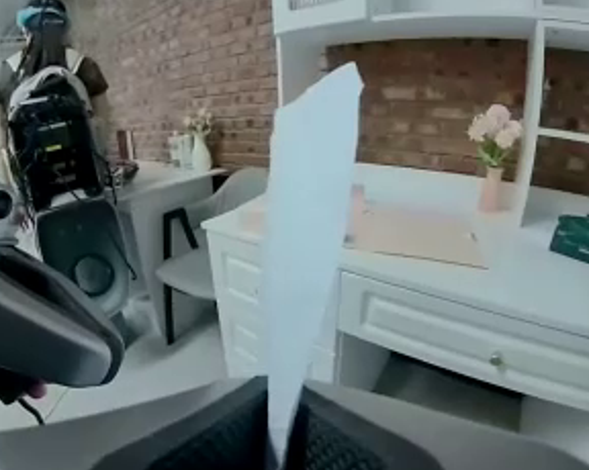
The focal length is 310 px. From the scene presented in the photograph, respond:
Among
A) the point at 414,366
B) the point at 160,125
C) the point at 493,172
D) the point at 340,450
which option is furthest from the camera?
the point at 160,125

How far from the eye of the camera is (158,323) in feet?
4.584

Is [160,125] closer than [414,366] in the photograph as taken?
No

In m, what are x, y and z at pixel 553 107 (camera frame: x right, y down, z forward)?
(0.801, -0.388, 0.758)

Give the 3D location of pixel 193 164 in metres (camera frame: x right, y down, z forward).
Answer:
(-0.532, -0.373, 1.547)

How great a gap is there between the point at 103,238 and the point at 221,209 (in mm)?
622

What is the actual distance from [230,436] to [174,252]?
1.394 meters

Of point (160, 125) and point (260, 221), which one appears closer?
point (260, 221)

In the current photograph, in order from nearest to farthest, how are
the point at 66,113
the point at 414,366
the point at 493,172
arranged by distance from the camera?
the point at 66,113 < the point at 493,172 < the point at 414,366

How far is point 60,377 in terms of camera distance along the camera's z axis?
0.350ft

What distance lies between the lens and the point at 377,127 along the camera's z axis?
1.113 meters

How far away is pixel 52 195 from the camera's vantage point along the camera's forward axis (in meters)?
0.794

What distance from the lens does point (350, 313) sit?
0.617 metres

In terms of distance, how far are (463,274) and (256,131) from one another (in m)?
1.165

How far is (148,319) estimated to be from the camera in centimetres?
156.4

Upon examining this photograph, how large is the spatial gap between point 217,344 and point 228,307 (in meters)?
0.691

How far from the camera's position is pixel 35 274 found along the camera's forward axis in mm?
151

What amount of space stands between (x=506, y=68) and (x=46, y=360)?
1192 millimetres

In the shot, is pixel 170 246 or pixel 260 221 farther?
pixel 170 246

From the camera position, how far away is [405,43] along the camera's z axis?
943 mm

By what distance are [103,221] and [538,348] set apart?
3.749 ft

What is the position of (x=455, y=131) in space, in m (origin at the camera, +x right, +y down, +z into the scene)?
(0.552, -0.351, 0.966)

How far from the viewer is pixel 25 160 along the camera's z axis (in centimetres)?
69.9
